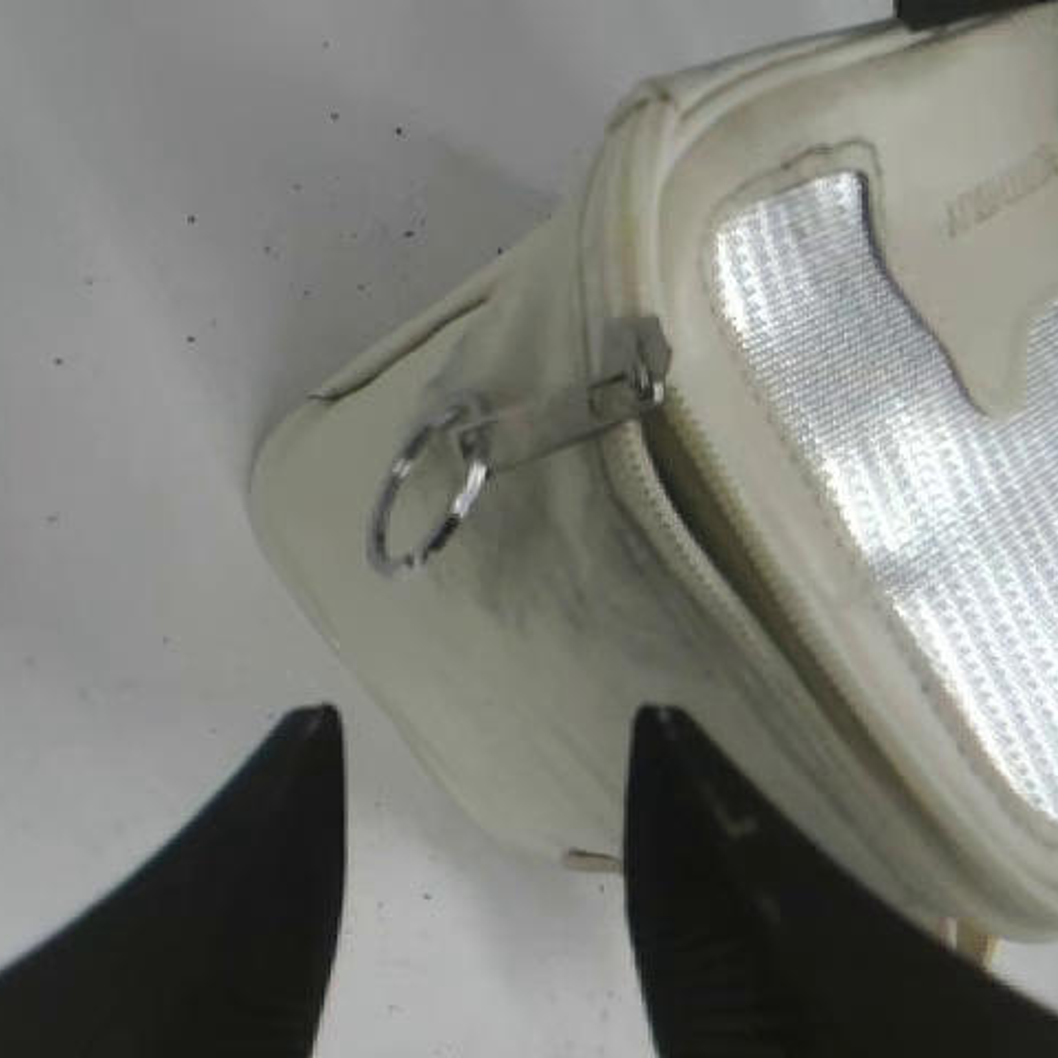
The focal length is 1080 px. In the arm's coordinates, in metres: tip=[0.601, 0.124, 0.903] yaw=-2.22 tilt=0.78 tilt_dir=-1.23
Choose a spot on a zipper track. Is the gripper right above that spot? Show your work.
Zipper track: at (699, 525)
Going straight down, the gripper lands at: (177, 795)
Offset right in the image ≈ 0.032 m
Offset up in the image ≈ 0.036 m
Image right, in the arm's axes = (cos(yaw), sin(yaw)) = (cos(-2.22), sin(-2.22)) = (-0.605, -0.797)
Image up, in the arm's axes = (-sin(yaw), cos(yaw)) = (0.797, -0.605)
Move = offset right × image right + offset up × image up = 0.032 × (-0.605, -0.797) + 0.036 × (0.797, -0.605) = (0.009, -0.047) m
Goal = tip + move = (0.601, 0.124) + (0.009, -0.047) = (0.610, 0.077) m
Distance to move = √(0.009² + (-0.047)²) = 0.048 m
Lined up (within 0.02 m)? 0.048 ≥ 0.02, so no
